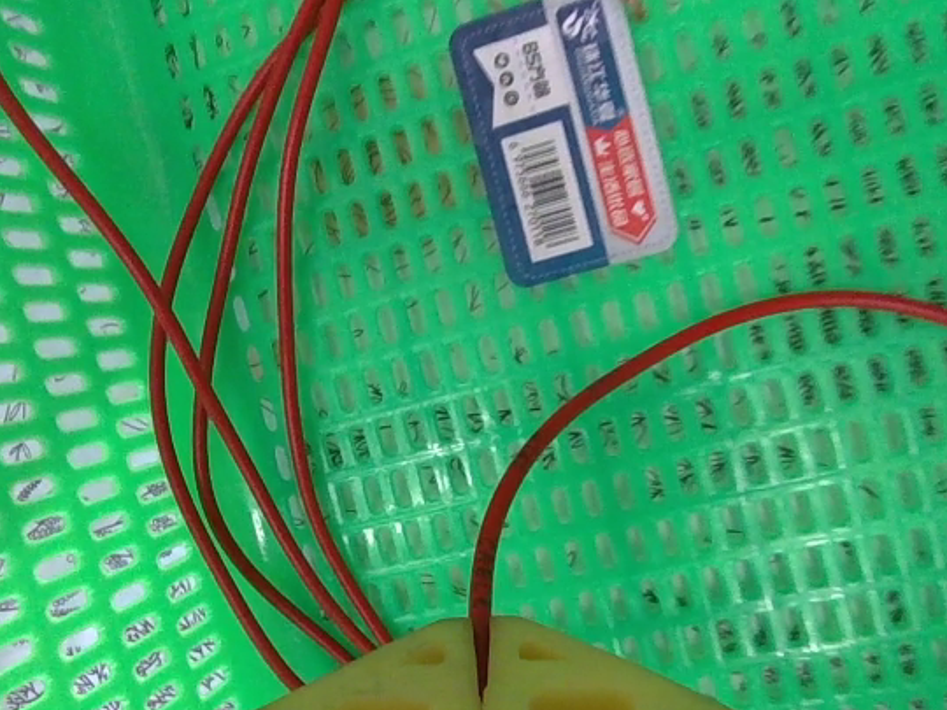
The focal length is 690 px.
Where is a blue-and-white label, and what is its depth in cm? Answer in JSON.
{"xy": [555, 93], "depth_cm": 13.6}
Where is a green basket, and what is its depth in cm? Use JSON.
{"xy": [784, 523], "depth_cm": 13.9}
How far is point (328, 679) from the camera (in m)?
0.074
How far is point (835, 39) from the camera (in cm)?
12.7
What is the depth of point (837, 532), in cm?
13.7
